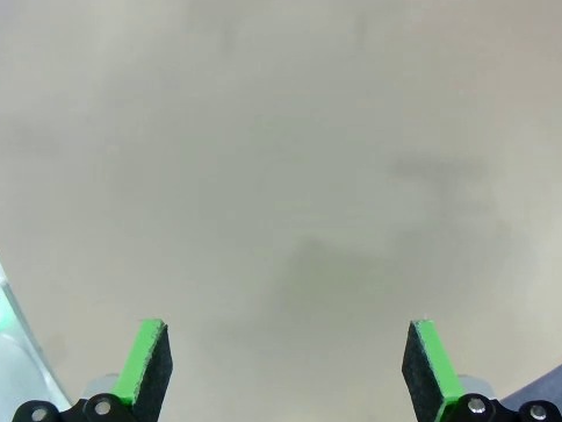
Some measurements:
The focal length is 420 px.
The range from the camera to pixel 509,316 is 36 cm.
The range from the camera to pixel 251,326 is 33 cm.
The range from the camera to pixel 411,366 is 12 cm.
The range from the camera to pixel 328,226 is 32 cm.
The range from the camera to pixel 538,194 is 34 cm.
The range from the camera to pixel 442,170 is 33 cm.
